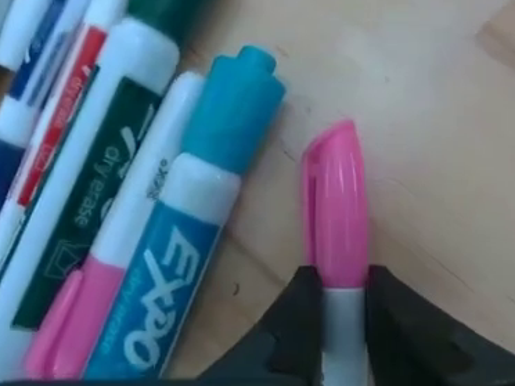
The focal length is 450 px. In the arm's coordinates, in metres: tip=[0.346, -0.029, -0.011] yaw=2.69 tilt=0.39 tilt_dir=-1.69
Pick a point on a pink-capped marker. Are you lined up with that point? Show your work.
Pink-capped marker: at (335, 191)
Where the gripper would land: (343, 279)
Gap right in the image ~ -0.002 m
Gap up in the image ~ 0.021 m
Image right, in the arm's axes = (cos(yaw), sin(yaw)) = (cos(2.69), sin(2.69)) = (-0.900, 0.436)
Image up, in the arm's axes = (-sin(yaw), cos(yaw)) = (-0.436, -0.900)
Move = gap right * image right + gap up * image up = -0.002 * (-0.900, 0.436) + 0.021 * (-0.436, -0.900) = (-0.007, -0.020) m
Target = tip + move = (0.346, -0.029) + (-0.007, -0.020) = (0.339, -0.049) m
Distance to move = sqrt((-0.007)**2 + (-0.020)**2) = 0.021 m
Lined up (within 0.02 m)? 0.021 >= 0.02, so no
